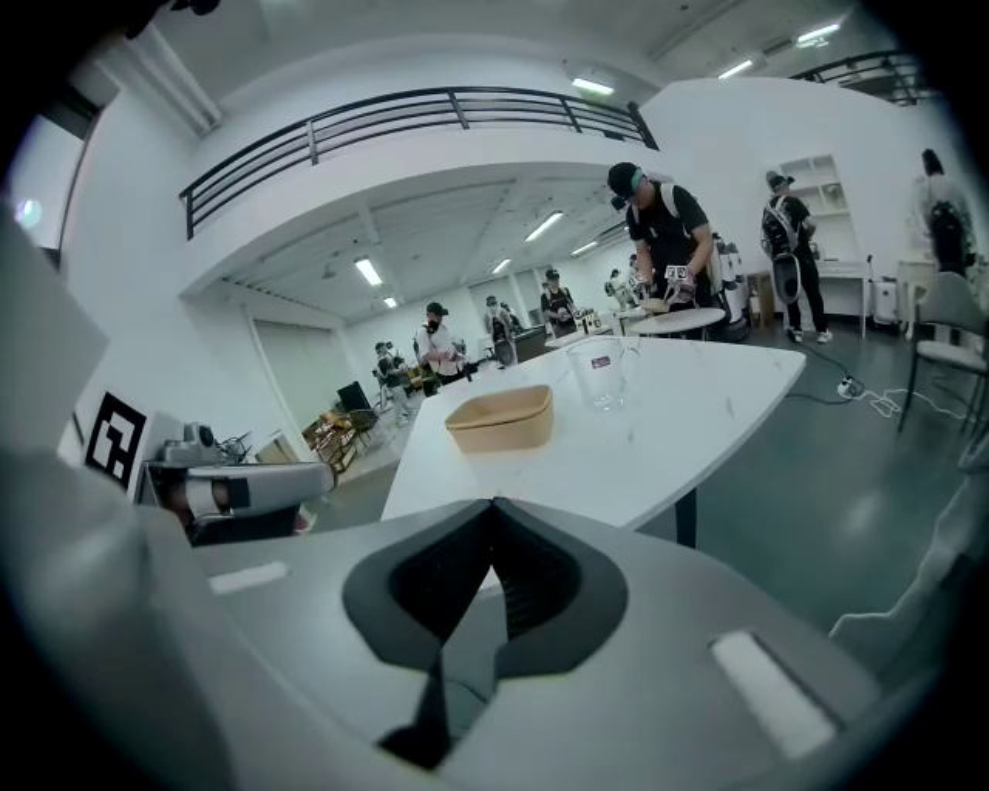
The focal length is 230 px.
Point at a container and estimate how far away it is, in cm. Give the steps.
Location: (489, 427)
Edges: (449, 429), (551, 414)
Size in the image = √((551 − 449)² + (429 − 414)²) = 103 px
True size ≈ 15.4 cm
Distance = focal length × true size ÷ size in the image = 230 × 15.4 ÷ 103 = 34.4 cm
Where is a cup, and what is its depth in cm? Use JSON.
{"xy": [598, 363], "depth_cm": 30.5}
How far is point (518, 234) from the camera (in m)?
4.20
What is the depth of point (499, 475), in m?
0.28
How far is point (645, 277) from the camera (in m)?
1.17
